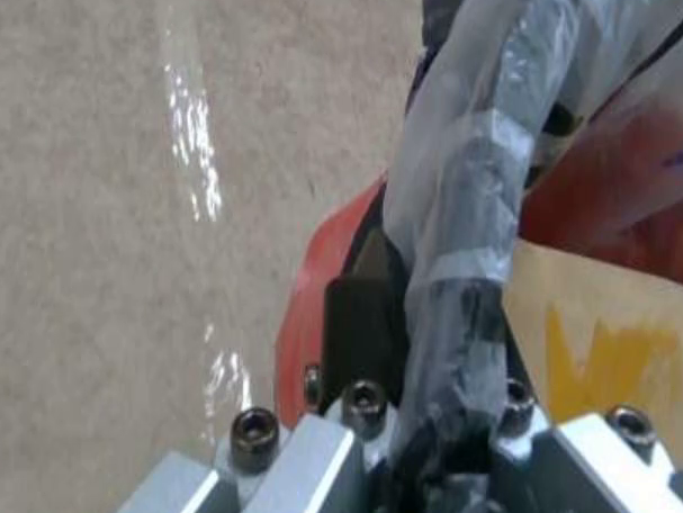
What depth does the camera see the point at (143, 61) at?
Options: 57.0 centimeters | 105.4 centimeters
57.0 centimeters
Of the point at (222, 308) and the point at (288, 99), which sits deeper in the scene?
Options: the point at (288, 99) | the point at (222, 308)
the point at (288, 99)
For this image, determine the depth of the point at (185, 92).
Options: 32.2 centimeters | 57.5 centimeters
57.5 centimeters
